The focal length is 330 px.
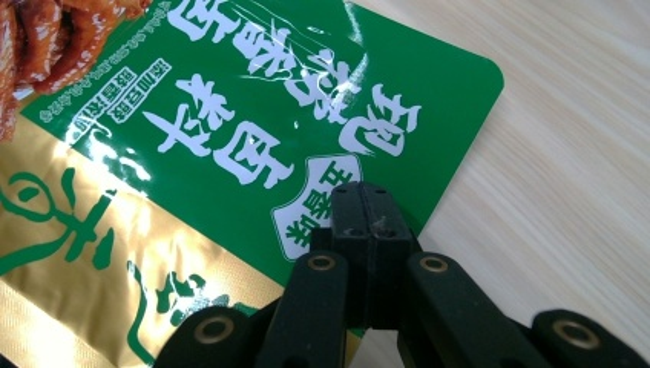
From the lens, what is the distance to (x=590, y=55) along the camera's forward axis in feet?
0.442

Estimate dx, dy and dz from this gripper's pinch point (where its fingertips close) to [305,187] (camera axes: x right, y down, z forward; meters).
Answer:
(-0.015, -0.005, 0.004)

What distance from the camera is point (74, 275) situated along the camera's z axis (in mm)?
109

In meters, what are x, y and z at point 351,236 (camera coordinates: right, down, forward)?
(0.006, 0.012, 0.074)

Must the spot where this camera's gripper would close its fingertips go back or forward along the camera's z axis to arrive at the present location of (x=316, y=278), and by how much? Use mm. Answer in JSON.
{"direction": "back", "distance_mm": 49}

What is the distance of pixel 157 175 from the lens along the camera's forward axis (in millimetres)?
117

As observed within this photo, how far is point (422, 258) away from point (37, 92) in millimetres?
147

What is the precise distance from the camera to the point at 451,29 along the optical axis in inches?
5.44

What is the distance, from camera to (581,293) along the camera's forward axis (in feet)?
0.356

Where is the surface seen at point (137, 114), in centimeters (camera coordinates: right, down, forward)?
(-6.9, -2.5, 12.1)

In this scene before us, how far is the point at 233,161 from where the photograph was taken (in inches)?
4.66

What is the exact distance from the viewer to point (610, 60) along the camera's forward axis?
0.134 m

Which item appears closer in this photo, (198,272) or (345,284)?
(345,284)

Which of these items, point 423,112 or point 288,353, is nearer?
point 288,353

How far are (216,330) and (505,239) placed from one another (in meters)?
0.099

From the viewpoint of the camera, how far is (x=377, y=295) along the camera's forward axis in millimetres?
77

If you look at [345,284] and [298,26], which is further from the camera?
[298,26]

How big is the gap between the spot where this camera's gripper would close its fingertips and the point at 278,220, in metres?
0.025

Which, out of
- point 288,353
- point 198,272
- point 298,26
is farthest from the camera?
point 298,26

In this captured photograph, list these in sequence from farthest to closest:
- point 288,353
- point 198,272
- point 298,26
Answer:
point 298,26 → point 198,272 → point 288,353

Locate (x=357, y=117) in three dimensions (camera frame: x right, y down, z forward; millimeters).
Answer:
(12, -24, 123)

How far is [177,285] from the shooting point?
108mm

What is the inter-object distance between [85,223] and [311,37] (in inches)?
4.18

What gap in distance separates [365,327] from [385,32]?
0.111 m

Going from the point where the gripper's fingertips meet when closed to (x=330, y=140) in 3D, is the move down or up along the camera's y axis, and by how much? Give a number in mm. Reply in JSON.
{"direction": "up", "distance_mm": 22}

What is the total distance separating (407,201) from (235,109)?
7.1 cm

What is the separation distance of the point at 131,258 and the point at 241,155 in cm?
5.0
